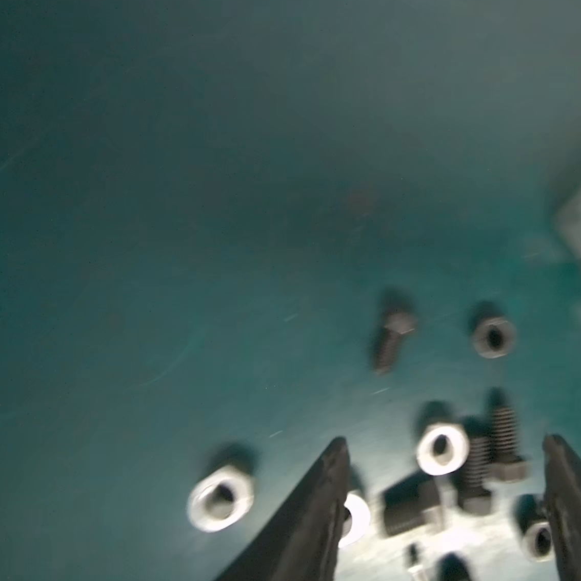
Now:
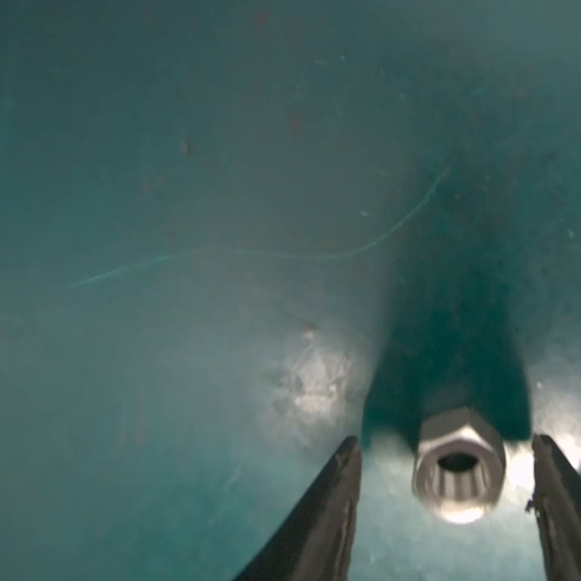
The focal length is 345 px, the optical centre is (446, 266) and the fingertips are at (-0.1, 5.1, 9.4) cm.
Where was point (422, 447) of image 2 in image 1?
[204, 491]
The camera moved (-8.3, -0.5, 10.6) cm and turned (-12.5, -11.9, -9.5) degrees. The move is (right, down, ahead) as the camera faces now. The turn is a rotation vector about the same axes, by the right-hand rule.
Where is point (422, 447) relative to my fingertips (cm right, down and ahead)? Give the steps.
In image 1: (204, 491)
Lens distortion: small
Corrected for the turn = (204, 491) rotated by (12.5, 11.9, 9.5) degrees = (293, 350)
Parallax in x = 293 - 422 = -129 px
Pixels from centre = 293 - 446 = -153 px
Depth = (focal length * move right - pixels from centre * move ahead) / parallax = (345 * (-8.3) - (-153) * 10.6) / (-129) = (-2863.5 - (-1621.8)) / (-129) = -1241.7 / (-129) = 9.6 cm
Right of the camera: about -0.7 cm
Down from the camera: about 4.7 cm
Offset = (right, down, depth) - fingertips = (-0.7, 4.7, 9.6) - (-0.1, 5.1, 9.4) = (-0.6, -0.4, 0.2) cm
Would the fingertips close on that exact spot? yes
